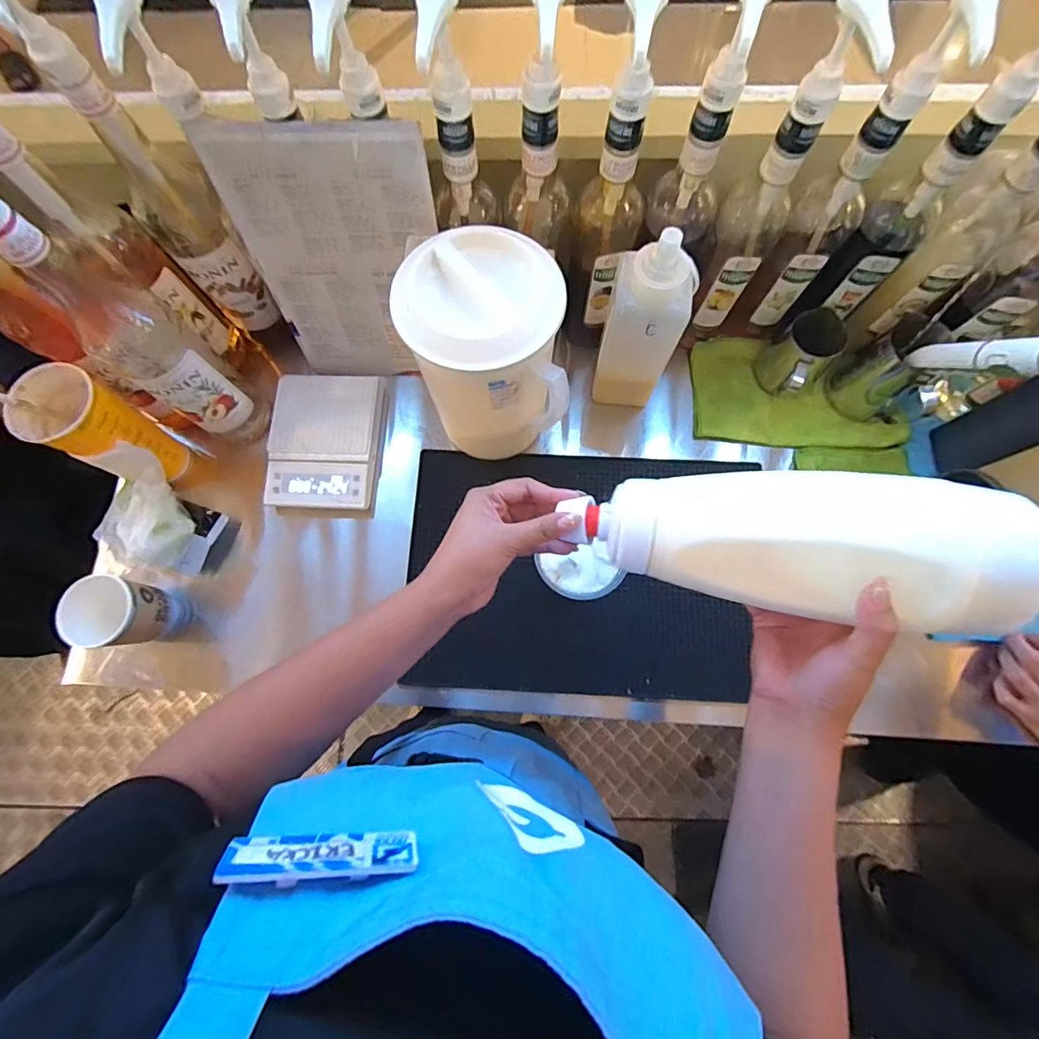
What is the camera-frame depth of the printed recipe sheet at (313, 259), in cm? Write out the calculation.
Edge pixels: (316, 122), (318, 373)
True size across the view: about 28.3 cm
Size in pixels = sqrt((318 - 316)^2 + (373 - 122)^2) = 251 px
Focal length: about 480 px
Distance = focal length * true size / size in pixels = 480 * 28.3 / 251 = 54.1 cm
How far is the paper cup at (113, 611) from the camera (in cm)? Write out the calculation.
Edge pixels: (54, 613), (171, 613)
True size across the view: about 13.3 cm
Size in pixels = 171 - 54 = 117 px
Distance = focal length * true size / size in pixels = 480 * 13.3 / 117 = 54.6 cm
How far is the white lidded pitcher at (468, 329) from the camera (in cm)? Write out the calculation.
Edge pixels: (478, 225), (478, 459)
True size across the view: about 26.2 cm
Size in pixels = 459 - 225 = 234 px
Distance = focal length * true size / size in pixels = 480 * 26.2 / 234 = 53.7 cm
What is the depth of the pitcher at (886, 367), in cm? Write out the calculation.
Edge pixels: (835, 410), (932, 323)
True size across the view: about 16.2 cm
Size in pixels = sqrt((932 - 835)^2 + (410 - 323)^2) = 130 px
Distance = focal length * true size / size in pixels = 480 * 16.2 / 130 = 59.8 cm
